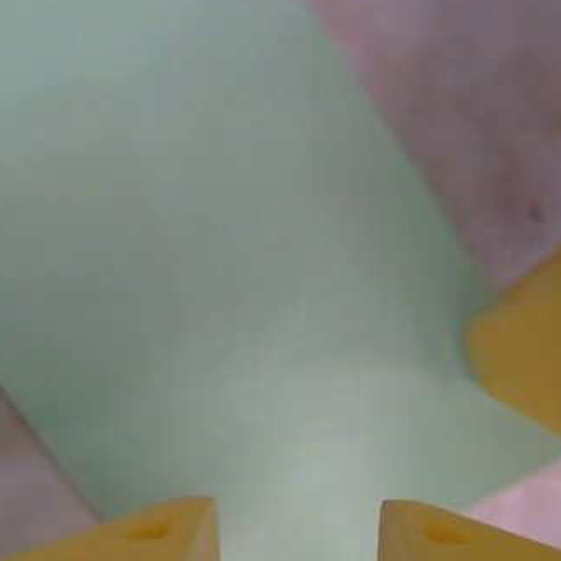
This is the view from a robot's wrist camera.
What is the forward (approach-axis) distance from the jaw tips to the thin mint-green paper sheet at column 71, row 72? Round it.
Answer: 6 cm more.
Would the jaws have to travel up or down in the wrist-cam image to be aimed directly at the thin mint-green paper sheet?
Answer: That's a move up.
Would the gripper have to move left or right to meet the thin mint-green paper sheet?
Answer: Looks like left.
